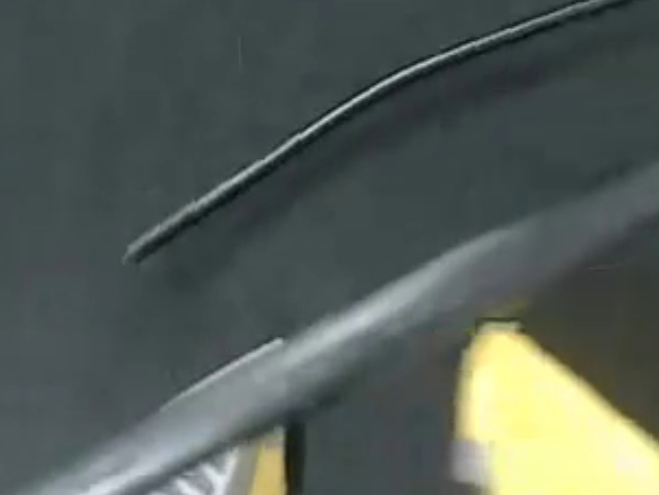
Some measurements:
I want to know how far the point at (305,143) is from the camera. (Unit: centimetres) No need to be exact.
Estimated at 19 centimetres.

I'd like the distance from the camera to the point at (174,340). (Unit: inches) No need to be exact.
It's 7 inches away.

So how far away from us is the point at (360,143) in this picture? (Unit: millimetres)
Around 188 millimetres.

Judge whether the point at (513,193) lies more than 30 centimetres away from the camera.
no

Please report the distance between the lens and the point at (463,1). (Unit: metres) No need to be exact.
Maybe 0.19 metres.

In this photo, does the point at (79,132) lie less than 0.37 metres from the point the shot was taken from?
yes

